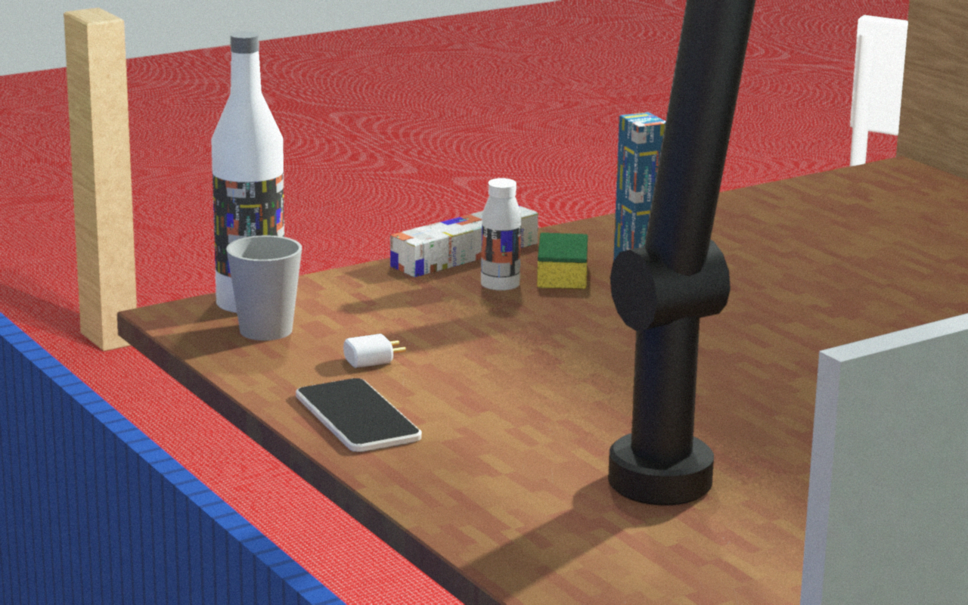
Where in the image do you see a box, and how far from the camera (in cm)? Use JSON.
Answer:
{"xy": [449, 243], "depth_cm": 250.5}

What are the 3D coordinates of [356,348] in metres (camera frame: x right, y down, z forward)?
(-0.130, 0.047, 2.222)

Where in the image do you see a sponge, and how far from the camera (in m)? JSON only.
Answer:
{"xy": [562, 261], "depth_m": 2.445}

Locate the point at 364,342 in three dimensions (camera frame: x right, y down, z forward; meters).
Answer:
(-0.122, 0.041, 2.233)

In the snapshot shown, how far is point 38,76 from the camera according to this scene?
6.760 m

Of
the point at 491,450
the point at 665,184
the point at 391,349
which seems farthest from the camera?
the point at 391,349

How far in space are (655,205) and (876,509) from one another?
1.712 feet

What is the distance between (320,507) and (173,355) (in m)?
1.766

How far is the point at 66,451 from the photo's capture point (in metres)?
1.826

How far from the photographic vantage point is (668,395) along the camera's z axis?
1.926m

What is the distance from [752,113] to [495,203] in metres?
4.182

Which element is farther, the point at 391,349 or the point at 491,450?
the point at 391,349

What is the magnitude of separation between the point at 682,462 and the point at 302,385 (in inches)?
17.15

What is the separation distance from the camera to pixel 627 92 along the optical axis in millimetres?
6696

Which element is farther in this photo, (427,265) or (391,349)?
(427,265)

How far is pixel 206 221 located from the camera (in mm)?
5491

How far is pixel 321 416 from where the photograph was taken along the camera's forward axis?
2101 mm

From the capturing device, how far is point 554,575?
182.0 cm

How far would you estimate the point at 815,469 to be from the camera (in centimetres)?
138.5
